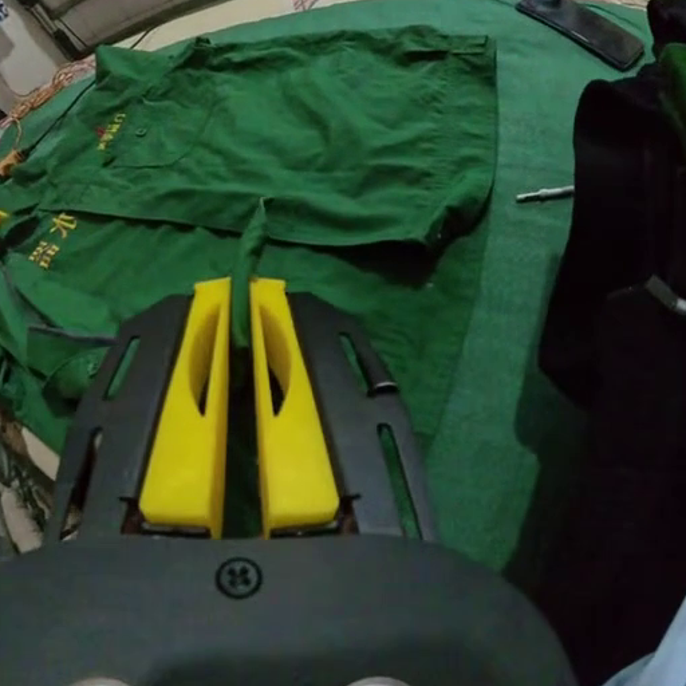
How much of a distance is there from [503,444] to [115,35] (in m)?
2.655

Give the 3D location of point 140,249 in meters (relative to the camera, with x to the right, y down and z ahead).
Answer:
(-0.357, -0.162, 0.585)

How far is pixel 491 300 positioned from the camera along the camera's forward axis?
0.444 metres

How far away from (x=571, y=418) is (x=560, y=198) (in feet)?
0.931

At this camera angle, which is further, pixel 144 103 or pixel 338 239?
pixel 144 103

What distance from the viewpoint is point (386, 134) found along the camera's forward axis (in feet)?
1.727

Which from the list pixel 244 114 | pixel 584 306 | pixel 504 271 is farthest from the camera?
pixel 244 114

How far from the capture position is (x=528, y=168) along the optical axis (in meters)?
0.484

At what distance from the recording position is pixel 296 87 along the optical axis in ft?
2.017

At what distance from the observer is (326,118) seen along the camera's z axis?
22.12 inches

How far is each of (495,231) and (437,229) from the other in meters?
0.078

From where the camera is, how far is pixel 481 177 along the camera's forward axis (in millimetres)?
486

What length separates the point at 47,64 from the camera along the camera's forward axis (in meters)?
1.462

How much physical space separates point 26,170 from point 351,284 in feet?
3.566

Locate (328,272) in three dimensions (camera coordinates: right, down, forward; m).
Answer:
(-0.017, -0.092, 0.493)

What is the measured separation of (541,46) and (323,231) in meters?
0.599

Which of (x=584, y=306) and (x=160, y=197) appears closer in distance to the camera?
(x=584, y=306)

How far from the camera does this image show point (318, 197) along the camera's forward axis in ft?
1.715

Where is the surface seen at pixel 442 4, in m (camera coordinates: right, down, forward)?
(0.288, -0.759, 0.657)

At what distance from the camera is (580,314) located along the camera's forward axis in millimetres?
314

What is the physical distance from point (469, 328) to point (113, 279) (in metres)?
0.583

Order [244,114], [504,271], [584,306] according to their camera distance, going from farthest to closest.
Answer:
[244,114] → [504,271] → [584,306]
